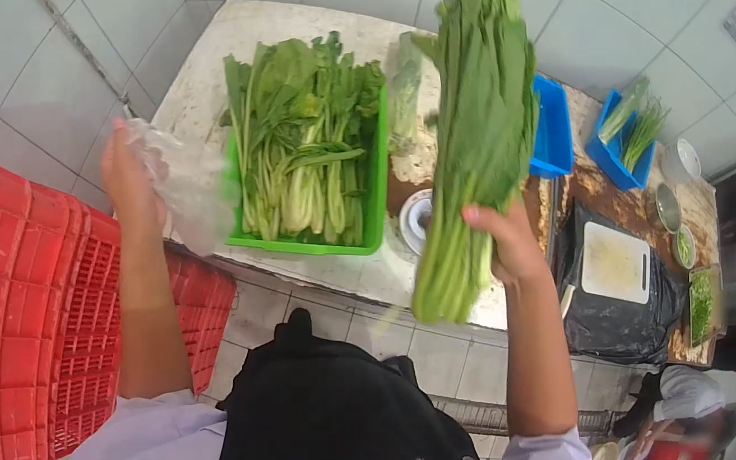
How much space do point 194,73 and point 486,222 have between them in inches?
34.83

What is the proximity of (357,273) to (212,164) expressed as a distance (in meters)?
0.436

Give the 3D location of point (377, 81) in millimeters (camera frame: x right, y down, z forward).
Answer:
(25, -312, 677)

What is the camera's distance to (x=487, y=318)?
2.447ft

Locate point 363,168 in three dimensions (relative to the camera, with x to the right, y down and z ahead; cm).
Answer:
(-1.0, -13.8, 77.7)

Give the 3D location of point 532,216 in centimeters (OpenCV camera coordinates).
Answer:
(43.1, -3.5, 83.0)

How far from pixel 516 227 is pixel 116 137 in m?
0.460

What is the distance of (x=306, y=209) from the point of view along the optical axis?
64.0 cm

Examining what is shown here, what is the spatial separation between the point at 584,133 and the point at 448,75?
0.895 m

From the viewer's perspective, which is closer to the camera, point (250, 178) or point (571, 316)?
point (250, 178)

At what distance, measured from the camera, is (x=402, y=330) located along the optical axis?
1.594 metres

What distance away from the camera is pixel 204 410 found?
25.9 cm

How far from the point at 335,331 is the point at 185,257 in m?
0.871

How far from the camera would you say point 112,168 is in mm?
310

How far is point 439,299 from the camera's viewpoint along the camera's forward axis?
1.242 ft

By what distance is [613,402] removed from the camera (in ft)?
4.874

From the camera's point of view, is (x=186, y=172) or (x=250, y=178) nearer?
(x=250, y=178)

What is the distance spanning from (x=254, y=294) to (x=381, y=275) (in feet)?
3.395

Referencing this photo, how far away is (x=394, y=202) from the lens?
802 mm

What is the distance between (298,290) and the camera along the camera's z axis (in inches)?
61.46
